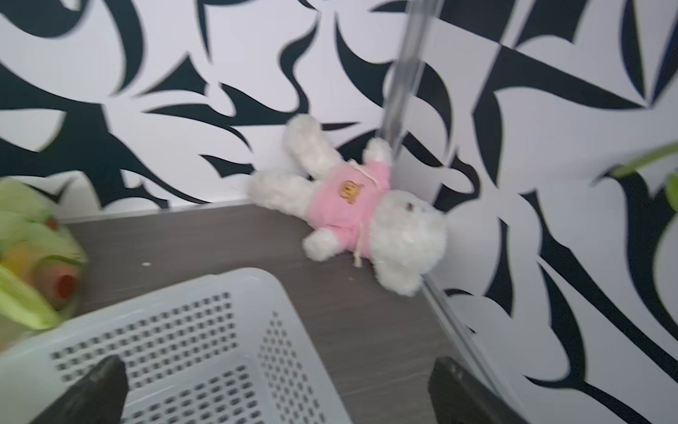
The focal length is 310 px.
Comparing how far the spot at [363, 363] and the spot at [134, 325] are from the camera, the nearer is the spot at [134, 325].
Between the spot at [316, 399] and the spot at [357, 200], the object deeper in the scene is the spot at [357, 200].
Comparing how far the spot at [209, 99] and the spot at [652, 128] are from the camera, the nearer is the spot at [652, 128].
Seen from the camera, the spot at [75, 281] lies at a depth of 34.2 cm.
The vector from the spot at [316, 399] to the spot at [357, 200] has a length of 27.5 cm.
As the crow flies, the spot at [363, 363] to the spot at [209, 99] is 40.8 cm.
